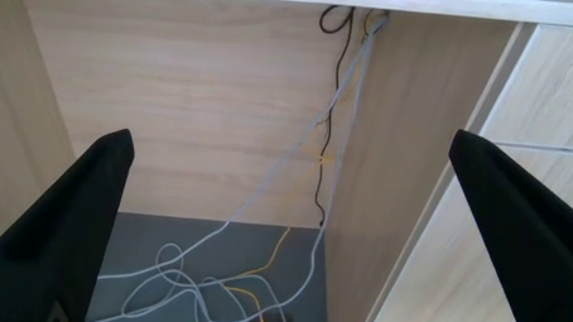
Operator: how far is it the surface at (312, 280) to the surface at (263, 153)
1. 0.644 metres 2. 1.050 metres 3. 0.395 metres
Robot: 3.
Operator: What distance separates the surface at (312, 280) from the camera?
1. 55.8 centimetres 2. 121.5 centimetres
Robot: 2.
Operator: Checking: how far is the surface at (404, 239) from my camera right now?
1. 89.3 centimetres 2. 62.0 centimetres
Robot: 2.
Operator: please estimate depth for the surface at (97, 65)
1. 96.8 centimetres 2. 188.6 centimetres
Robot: 1.
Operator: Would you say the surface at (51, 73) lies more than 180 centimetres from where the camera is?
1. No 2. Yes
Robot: 1.
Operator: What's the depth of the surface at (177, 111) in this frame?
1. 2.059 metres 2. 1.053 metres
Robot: 2.
